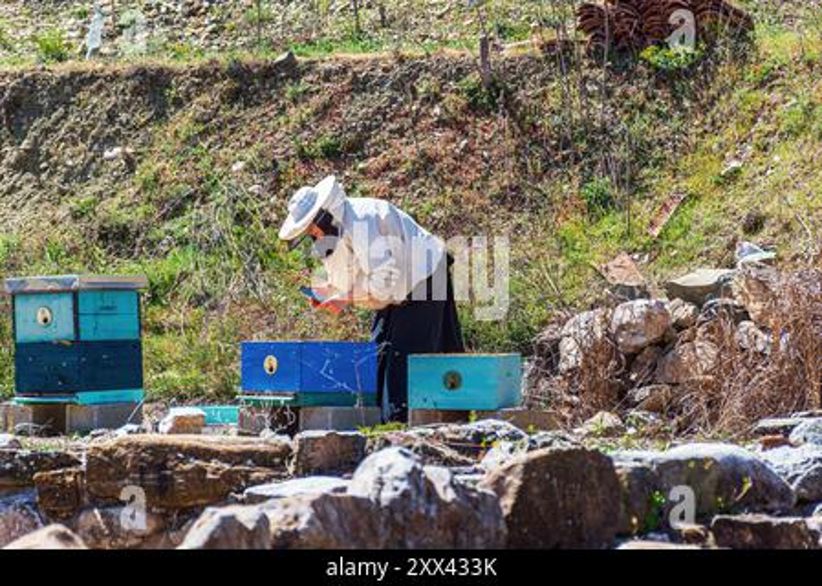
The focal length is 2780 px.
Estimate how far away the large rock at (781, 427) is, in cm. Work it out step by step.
Endpoints: (755, 424), (799, 424)
Physical size ≈ 25.2 cm
Size in the image = 799 - 755 = 44 px
Distance from the camera = focal length × physical size / size in the image = 2780 × 25.2 / 44 = 1592.2 cm
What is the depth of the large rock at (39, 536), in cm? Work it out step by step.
Endpoints: (0, 548), (88, 548)
Physical size ≈ 26.7 cm
Size in the image = 88 - 0 = 88 px
Distance from the camera = focal length × physical size / size in the image = 2780 × 26.7 / 88 = 843.5 cm
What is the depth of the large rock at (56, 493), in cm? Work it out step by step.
Endpoints: (59, 469), (58, 520)
Physical size ≈ 24.6 cm
Size in the image = √((59 - 58)² + (520 - 469)²) = 51 px
Distance from the camera = focal length × physical size / size in the image = 2780 × 24.6 / 51 = 1340.9 cm
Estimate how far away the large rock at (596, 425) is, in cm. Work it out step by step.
Endpoints: (573, 430), (624, 426)
Physical size ≈ 31.7 cm
Size in the image = √((624 - 573)² + (430 - 426)²) = 51 px
Distance from the camera = focal length × physical size / size in the image = 2780 × 31.7 / 51 = 1728.0 cm
